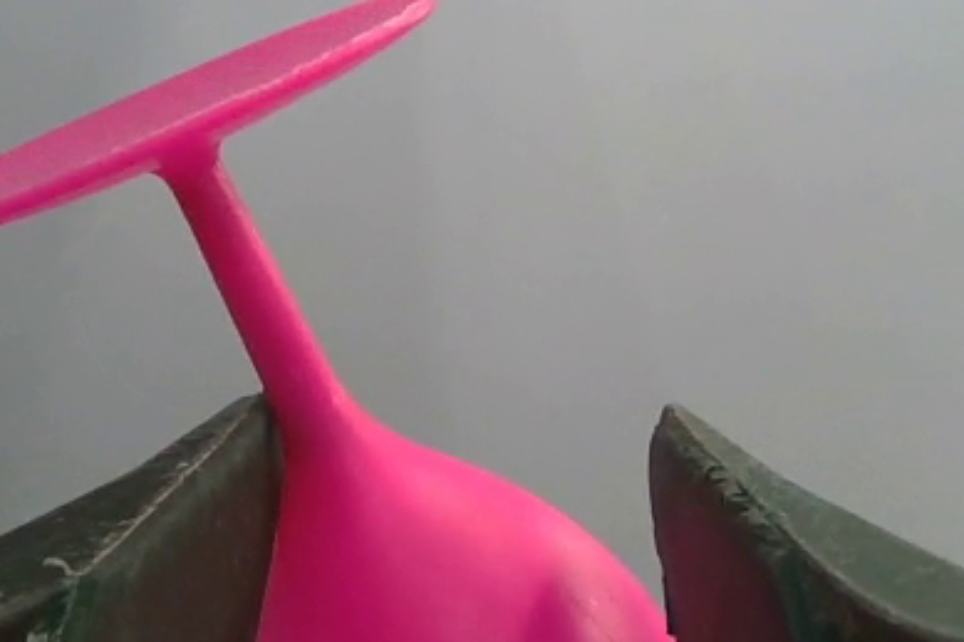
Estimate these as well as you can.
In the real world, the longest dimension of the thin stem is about 0.043 m.
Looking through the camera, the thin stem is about 0.143 m away.
